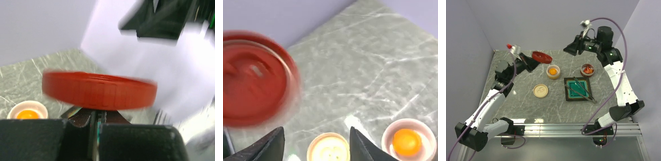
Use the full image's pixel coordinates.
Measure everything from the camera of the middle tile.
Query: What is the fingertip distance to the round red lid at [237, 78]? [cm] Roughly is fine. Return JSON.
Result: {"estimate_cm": 14}
